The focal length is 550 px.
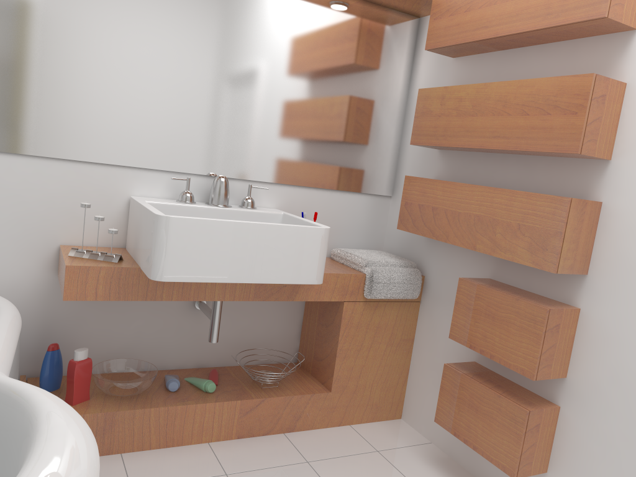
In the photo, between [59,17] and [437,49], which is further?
[437,49]

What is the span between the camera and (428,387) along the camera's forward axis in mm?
2500

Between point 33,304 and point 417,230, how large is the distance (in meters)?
1.58

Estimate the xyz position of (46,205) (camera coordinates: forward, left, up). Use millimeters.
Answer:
(2102, 1035, 127)

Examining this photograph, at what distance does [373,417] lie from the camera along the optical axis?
8.45 feet

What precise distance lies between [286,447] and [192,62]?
5.30 ft

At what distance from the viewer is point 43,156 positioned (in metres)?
2.06

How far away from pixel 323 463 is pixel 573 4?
1.86 meters

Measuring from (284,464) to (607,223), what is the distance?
145cm

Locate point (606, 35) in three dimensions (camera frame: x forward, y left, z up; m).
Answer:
(1.82, -0.95, 0.67)

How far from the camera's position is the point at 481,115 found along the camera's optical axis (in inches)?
81.8

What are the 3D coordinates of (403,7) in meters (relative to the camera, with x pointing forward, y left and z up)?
(2.58, -0.40, 1.08)

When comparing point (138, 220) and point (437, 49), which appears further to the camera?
point (437, 49)

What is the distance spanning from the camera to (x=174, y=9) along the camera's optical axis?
218cm

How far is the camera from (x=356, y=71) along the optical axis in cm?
260

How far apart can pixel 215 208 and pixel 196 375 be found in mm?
750

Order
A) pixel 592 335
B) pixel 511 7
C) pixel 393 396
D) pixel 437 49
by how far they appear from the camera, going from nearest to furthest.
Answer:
1. pixel 592 335
2. pixel 511 7
3. pixel 437 49
4. pixel 393 396

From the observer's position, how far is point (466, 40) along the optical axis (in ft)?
7.12

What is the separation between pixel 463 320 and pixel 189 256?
1.05 meters

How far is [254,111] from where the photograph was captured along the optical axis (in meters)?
2.40

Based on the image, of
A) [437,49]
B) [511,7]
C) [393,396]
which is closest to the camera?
[511,7]

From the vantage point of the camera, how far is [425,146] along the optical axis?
241 cm

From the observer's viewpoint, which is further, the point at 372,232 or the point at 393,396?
the point at 372,232
